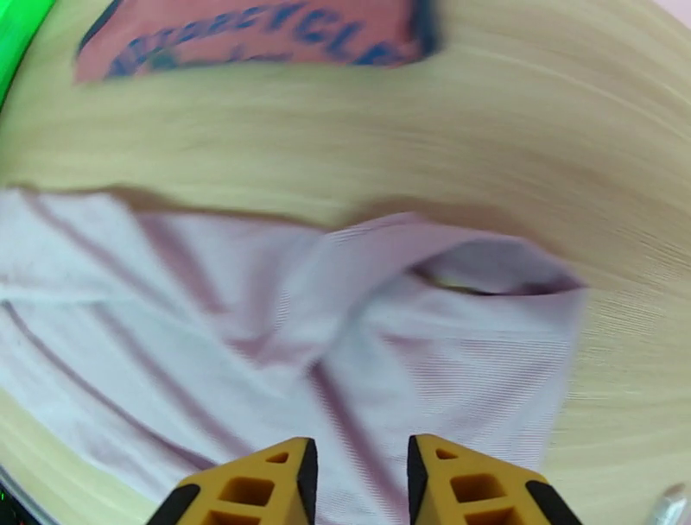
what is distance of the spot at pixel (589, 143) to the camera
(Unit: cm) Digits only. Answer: 19.0
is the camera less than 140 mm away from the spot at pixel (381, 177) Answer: no
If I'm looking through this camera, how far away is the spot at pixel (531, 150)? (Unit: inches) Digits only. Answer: 7.5
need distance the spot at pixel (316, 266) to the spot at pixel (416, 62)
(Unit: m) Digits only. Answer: 0.140
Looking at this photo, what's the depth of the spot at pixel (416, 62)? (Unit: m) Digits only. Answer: 0.197
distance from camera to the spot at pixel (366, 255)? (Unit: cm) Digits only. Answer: 19.5
